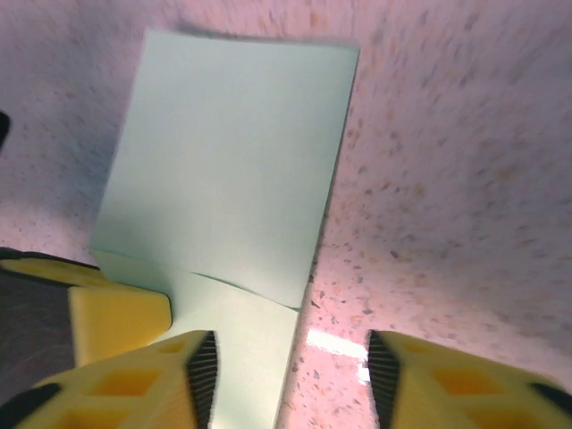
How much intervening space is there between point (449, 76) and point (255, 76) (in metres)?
0.074

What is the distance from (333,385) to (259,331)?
0.119ft

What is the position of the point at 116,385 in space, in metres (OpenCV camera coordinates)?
(-0.035, 0.034, 0.070)

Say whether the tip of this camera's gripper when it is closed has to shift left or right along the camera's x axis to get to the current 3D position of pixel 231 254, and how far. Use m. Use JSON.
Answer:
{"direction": "left", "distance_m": 0.025}

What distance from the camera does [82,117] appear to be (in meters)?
0.209

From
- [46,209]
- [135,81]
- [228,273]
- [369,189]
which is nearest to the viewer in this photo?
[369,189]

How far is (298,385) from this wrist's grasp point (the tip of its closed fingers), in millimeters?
62

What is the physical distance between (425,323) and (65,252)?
0.745ft

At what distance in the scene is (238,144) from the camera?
14.9cm

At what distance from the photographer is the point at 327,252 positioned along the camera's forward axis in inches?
5.19

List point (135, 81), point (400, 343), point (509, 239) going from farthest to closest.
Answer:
point (135, 81) → point (509, 239) → point (400, 343)

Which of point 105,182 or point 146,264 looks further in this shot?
point 105,182

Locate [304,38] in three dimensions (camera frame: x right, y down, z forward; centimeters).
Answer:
(0.6, -6.7, 12.9)

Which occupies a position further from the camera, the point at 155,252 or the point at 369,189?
the point at 155,252

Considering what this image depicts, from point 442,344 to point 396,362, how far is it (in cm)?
5.0

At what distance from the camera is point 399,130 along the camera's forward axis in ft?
0.375

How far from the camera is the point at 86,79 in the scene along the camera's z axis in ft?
0.668

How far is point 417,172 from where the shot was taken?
0.369ft

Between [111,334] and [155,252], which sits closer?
[111,334]

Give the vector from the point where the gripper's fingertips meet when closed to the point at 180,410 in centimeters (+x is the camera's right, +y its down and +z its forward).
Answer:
(-2.2, 0.3, -2.6)

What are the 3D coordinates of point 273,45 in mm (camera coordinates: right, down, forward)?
(-6, -68, 136)

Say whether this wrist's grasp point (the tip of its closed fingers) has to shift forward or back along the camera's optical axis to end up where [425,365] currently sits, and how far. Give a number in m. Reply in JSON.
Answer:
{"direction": "back", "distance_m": 0.023}

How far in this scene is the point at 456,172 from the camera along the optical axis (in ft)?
0.351

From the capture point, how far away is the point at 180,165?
0.164 m

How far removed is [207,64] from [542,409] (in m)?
0.158

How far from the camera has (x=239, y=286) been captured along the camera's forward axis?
0.149 m

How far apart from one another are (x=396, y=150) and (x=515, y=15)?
0.156 feet
